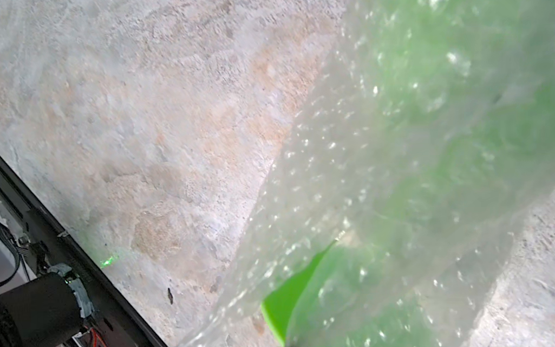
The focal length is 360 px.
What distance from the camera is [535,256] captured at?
14.9 centimetres

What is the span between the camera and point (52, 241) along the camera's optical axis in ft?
1.288

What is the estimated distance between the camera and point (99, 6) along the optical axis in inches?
10.65

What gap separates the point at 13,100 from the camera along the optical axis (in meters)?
0.382

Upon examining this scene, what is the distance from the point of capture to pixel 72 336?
37.0 centimetres

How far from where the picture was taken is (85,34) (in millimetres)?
288

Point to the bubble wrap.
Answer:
[316,192]

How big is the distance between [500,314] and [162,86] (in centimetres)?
22.9

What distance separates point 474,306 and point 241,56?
0.544ft

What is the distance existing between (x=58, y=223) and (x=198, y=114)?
26.4 cm

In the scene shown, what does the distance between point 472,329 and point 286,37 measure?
159 millimetres

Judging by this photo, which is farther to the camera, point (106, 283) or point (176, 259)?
point (106, 283)

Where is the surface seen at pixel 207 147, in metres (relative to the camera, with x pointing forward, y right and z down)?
(0.240, -0.046, -0.016)

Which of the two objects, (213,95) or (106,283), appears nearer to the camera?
(213,95)

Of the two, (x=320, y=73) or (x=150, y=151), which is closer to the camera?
(x=320, y=73)

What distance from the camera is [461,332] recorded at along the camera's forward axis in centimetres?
16.8

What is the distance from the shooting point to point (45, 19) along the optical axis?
1.032 ft

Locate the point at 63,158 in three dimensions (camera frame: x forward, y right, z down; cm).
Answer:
(35.7, -20.9, -1.4)
